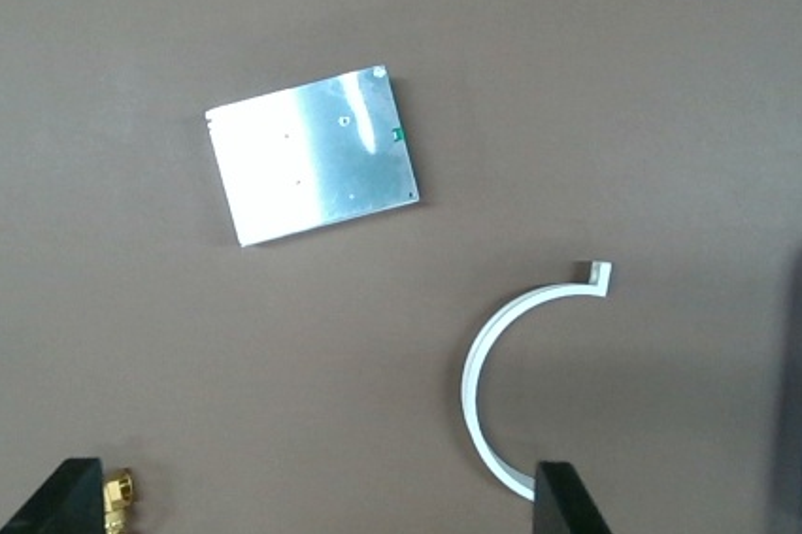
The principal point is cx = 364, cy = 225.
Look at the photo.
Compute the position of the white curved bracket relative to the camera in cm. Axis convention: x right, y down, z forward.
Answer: (11.4, 18.8, 53.3)
